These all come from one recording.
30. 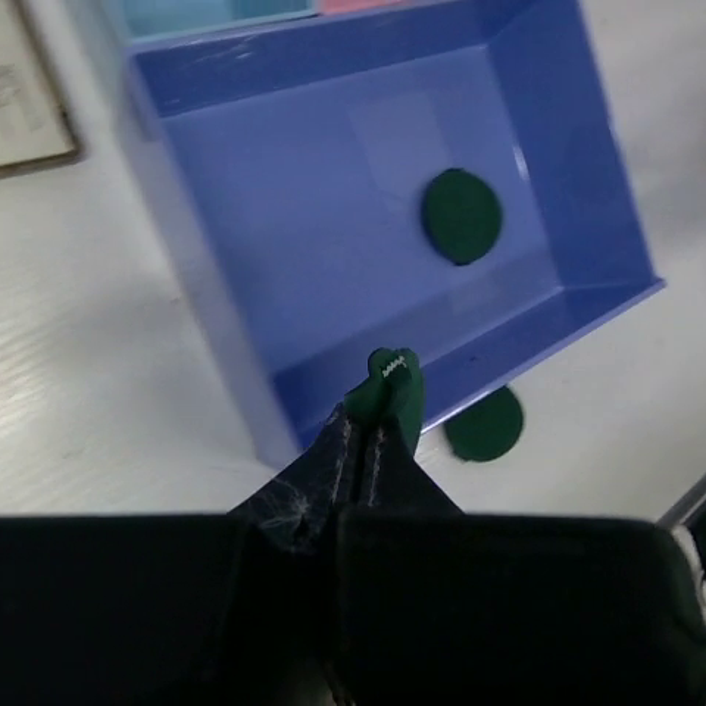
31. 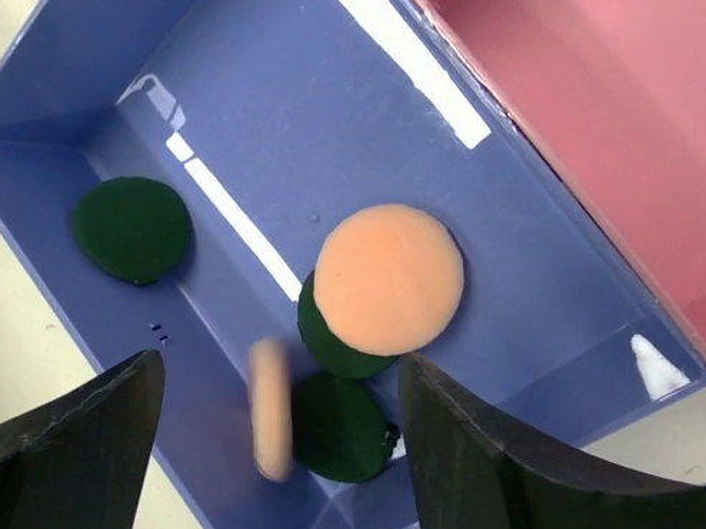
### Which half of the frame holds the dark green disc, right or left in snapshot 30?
right

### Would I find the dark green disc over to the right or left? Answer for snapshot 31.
left

